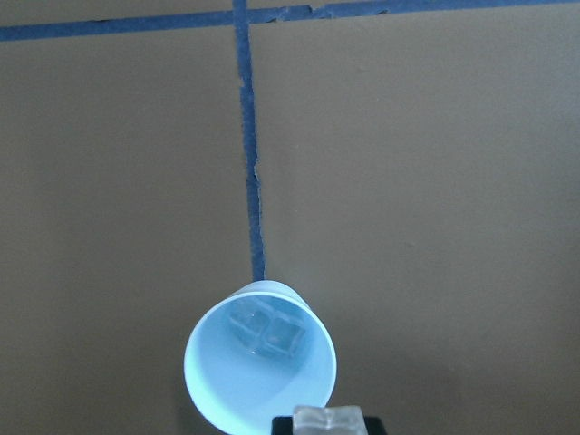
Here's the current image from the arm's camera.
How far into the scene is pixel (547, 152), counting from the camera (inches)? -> 11.5 in
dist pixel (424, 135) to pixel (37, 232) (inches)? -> 10.9 in
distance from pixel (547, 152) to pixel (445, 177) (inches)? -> 2.9 in
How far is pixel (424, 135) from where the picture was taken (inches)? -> 11.4 in
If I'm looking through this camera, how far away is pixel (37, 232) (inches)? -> 11.5 in
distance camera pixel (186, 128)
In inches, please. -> 11.4 in
